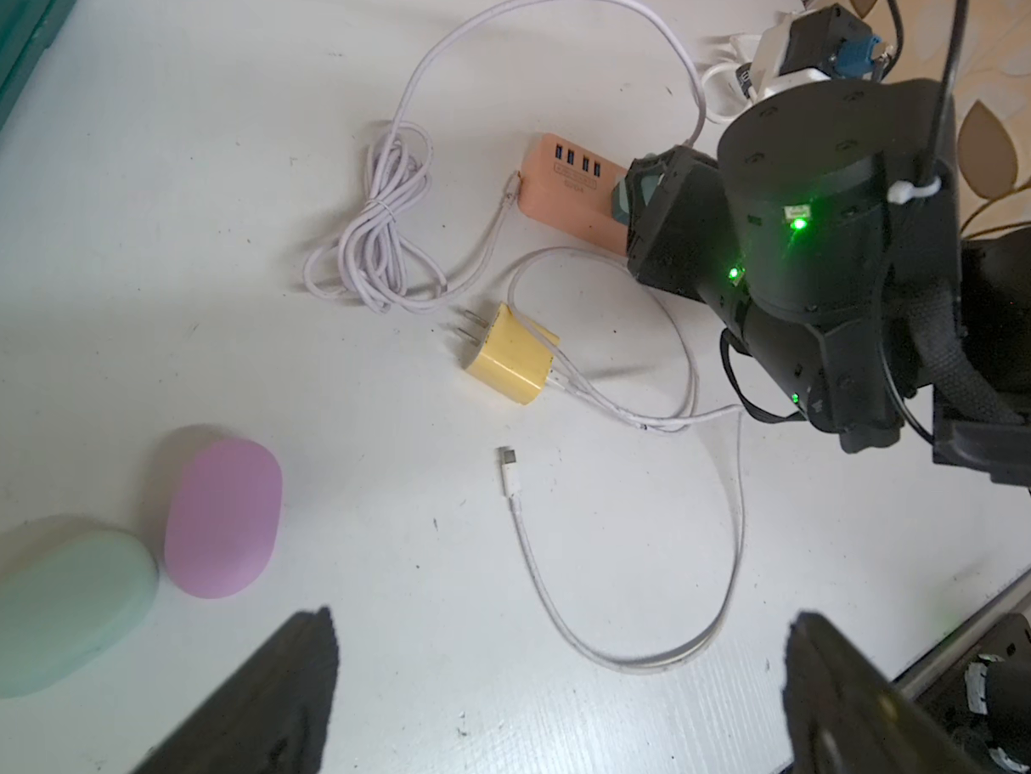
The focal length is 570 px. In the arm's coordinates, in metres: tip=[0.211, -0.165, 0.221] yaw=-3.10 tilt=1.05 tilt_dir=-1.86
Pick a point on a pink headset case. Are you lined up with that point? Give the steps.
Pink headset case: at (223, 517)
Spot straight below the gripper: (328, 645)
Error right in the picture: about -0.053 m
Error up in the picture: about 0.043 m
Picture right, in the arm's axes = (cos(yaw), sin(yaw)) = (cos(-3.10), sin(-3.10)) = (-0.999, -0.042)
Picture up, in the arm's axes = (-sin(yaw), cos(yaw)) = (0.042, -0.999)
Move = error right * picture right + error up * picture up = -0.053 * (-0.999, -0.042) + 0.043 * (0.042, -0.999) = (0.055, -0.041) m
Goal = tip + move = (0.211, -0.165) + (0.055, -0.041) = (0.266, -0.206) m
Length of the move = sqrt(0.055^2 + (-0.041)^2) = 0.069 m
Lined up (within 0.02 m)? 0.069 >= 0.02, so no
